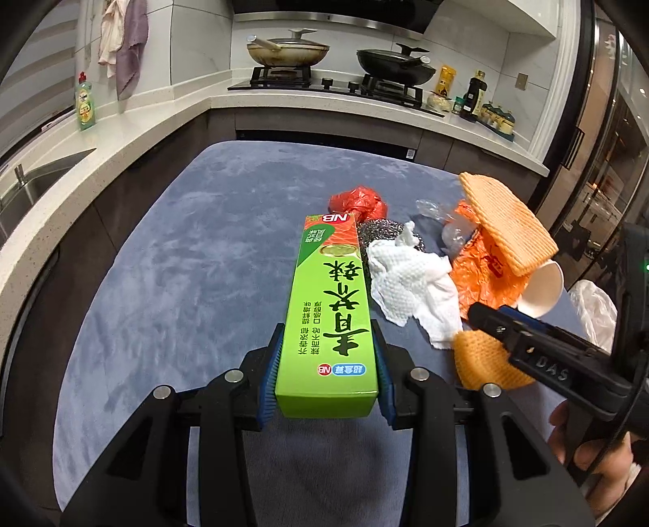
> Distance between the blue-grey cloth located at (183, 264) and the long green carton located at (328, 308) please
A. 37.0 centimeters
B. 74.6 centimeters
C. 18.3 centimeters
C
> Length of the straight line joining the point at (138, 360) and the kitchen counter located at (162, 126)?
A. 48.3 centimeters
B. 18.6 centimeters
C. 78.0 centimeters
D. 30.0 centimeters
A
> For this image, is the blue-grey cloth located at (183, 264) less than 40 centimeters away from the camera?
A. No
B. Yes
B
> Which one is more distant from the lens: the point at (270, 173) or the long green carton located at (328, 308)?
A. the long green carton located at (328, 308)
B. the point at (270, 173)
B
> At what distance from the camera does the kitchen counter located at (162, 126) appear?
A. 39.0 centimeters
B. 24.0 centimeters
A
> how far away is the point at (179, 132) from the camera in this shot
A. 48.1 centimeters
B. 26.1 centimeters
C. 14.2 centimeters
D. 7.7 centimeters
A
